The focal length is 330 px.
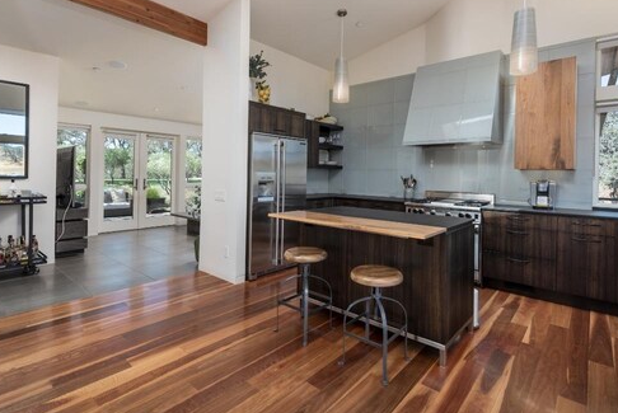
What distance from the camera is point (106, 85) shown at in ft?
18.4

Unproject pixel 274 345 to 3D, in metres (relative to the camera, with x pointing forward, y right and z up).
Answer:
(2.54, -0.24, -1.00)

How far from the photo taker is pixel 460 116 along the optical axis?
3870 millimetres

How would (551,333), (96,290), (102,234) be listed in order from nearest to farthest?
(551,333) → (96,290) → (102,234)

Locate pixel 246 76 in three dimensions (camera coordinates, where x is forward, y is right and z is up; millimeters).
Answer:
(3685, -696, 1474)

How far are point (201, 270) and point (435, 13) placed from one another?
4682mm

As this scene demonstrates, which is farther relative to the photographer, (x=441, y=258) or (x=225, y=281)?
(x=225, y=281)

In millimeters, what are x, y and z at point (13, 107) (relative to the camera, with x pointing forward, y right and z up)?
(4318, -3703, 1272)

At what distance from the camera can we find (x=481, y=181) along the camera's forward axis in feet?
13.7

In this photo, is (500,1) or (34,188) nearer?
(500,1)

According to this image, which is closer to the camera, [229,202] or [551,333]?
[551,333]

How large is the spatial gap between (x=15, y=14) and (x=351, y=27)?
385cm

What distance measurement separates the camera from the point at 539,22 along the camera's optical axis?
11.8 ft

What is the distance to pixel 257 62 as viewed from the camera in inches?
159

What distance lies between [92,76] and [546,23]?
6.39 m

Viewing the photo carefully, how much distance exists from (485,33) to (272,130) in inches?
117

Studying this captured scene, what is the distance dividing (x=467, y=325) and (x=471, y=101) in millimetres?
2593

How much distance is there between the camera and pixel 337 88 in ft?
9.97

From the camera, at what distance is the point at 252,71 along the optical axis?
401 centimetres

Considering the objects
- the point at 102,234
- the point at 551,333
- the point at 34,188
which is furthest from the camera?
the point at 102,234

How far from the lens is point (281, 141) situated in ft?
13.7

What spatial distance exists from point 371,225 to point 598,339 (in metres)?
2.05

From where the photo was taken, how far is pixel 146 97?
623 cm
